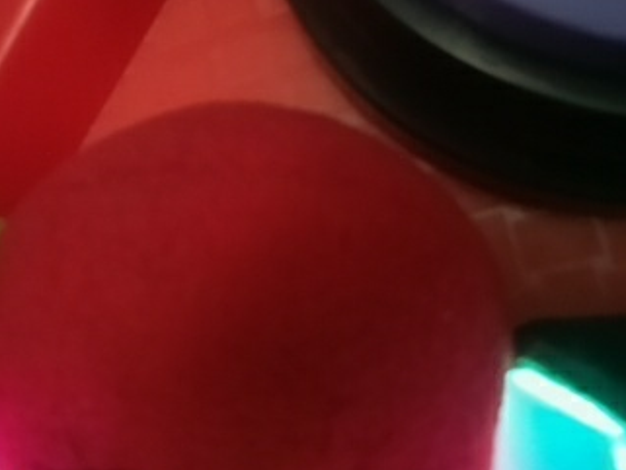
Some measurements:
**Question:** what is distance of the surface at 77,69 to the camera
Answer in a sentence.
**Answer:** The z-distance from the camera to the surface at 77,69 is 3.5 in.

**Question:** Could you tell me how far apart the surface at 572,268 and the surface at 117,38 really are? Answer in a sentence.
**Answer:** The surface at 572,268 and the surface at 117,38 sit about 2.8 in from each other.

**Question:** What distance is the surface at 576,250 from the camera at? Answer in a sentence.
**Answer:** Along the camera's viewing axis, the surface at 576,250 is 3.3 in out.

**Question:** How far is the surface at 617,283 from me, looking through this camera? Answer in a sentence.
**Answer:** In this image, the depth of the surface at 617,283 is roughly 3.2 in.

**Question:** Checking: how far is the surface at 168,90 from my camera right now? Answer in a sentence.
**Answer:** The range from the camera to the surface at 168,90 is 3.7 in.

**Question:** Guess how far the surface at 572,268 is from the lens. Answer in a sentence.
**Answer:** The depth at the surface at 572,268 is 3.3 in.

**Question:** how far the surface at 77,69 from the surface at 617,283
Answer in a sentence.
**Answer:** The estimated distance from the surface at 617,283 to the surface at 77,69 is 3.1 in.

